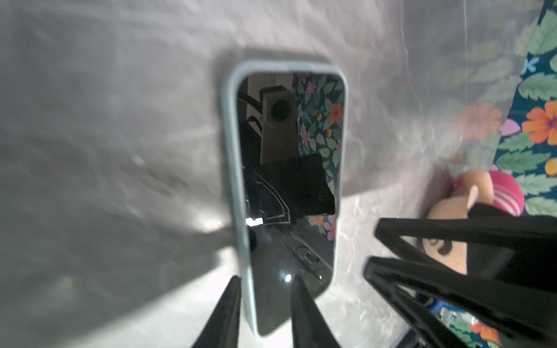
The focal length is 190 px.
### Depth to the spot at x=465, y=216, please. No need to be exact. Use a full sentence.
The camera sees the spot at x=465, y=216 at a depth of 22 cm.

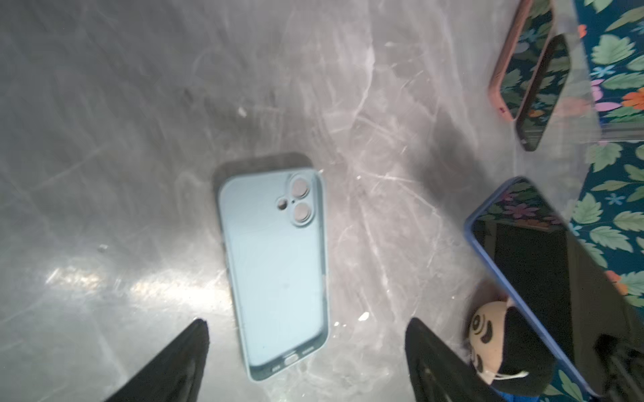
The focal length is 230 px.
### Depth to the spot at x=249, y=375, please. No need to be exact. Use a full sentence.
The camera sees the spot at x=249, y=375 at a depth of 18 cm.

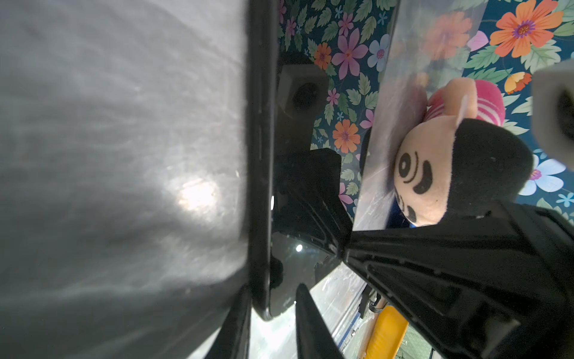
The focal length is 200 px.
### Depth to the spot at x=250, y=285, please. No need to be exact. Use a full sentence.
The camera sees the spot at x=250, y=285 at a depth of 9 cm.

